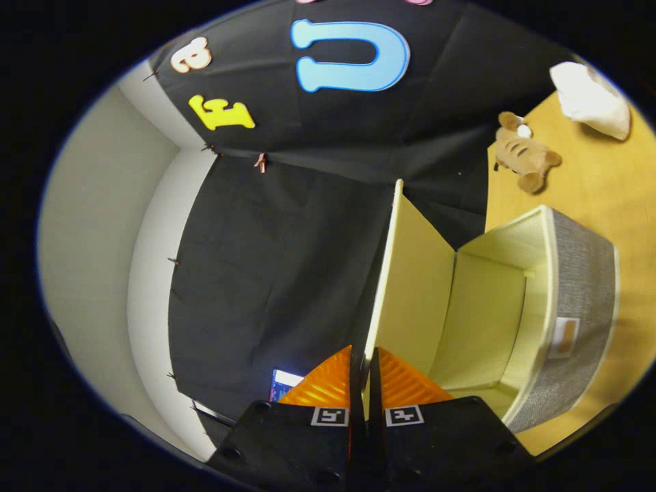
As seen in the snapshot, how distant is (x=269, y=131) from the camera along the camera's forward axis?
34.95 inches

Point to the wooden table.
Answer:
(627, 205)

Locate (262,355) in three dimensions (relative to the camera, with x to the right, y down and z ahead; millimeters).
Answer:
(-324, 565, 890)

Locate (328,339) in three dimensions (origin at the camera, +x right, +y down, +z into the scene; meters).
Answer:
(-0.012, 0.450, 0.869)

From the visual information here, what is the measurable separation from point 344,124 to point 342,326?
2.994 ft

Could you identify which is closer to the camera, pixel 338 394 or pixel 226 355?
pixel 338 394

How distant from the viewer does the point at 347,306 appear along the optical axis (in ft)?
2.922

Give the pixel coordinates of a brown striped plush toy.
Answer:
[525, 157]

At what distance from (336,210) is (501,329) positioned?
0.842 m

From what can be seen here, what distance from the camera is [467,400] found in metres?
0.052

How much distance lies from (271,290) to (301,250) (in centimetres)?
24.1

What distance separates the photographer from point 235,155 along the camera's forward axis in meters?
1.186

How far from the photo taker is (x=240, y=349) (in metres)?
0.911

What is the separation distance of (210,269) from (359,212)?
2.620 ft

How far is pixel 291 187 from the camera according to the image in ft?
3.469

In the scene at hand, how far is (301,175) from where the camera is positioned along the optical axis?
3.486ft

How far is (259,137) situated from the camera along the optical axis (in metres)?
0.967

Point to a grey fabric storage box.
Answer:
[583, 294]

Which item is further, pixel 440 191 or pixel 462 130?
pixel 440 191

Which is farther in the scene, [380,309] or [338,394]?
[380,309]
